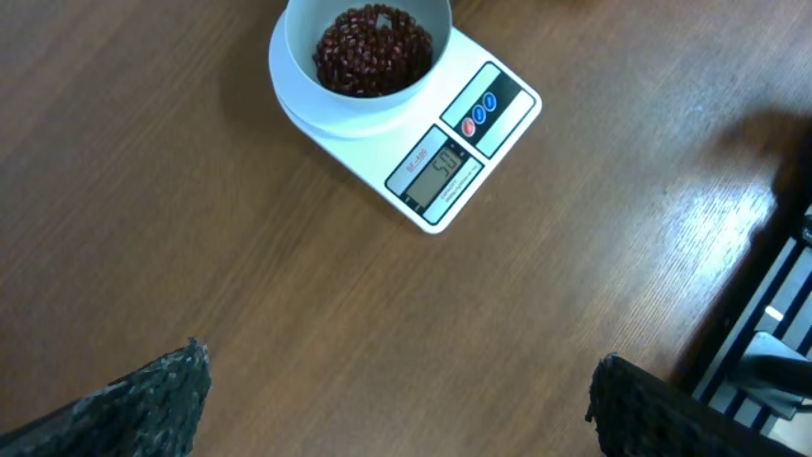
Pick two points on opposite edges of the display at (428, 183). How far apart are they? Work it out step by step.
Real size ≈ 5.1 cm
Edges: (415, 200), (454, 153)
Size in pixels = √((454 − 415)² + (200 − 153)²) = 61 px
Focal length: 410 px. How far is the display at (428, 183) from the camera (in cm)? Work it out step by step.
Distance from the camera = focal length × real size ÷ size in pixels = 410 × 5.1 ÷ 61 = 34.3 cm
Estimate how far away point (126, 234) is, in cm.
36.3
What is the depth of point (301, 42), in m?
0.312
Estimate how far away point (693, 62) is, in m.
0.369
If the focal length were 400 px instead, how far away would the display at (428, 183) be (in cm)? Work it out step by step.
Distance from the camera = focal length × real size ÷ size in pixels = 400 × 5.1 ÷ 61 = 33.4 cm
